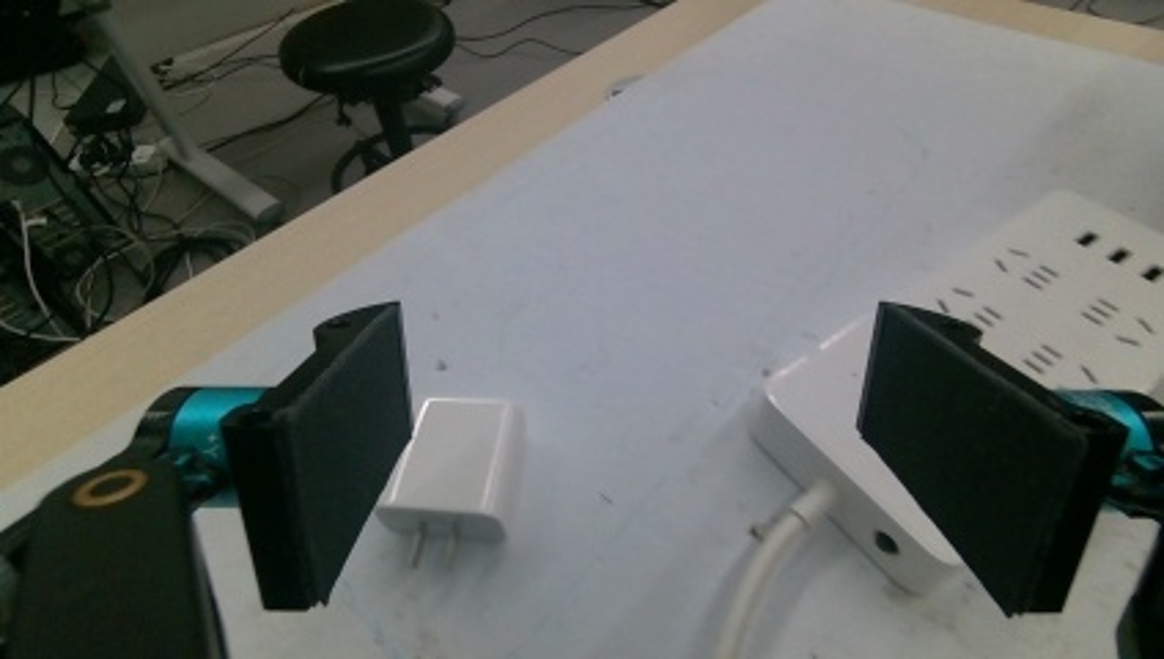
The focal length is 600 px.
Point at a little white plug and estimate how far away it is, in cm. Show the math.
Pixel: (454, 465)
Opposite edges: (439, 537), (461, 399)
Size in pixels = √((461 − 439)² + (537 − 399)²) = 140 px
Actual size ≈ 5.3 cm
Depth = focal length × actual size ÷ size in pixels = 600 × 5.3 ÷ 140 = 22.7 cm
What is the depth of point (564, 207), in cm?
35.3
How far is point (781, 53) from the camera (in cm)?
46.4
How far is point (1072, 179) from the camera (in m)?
0.35
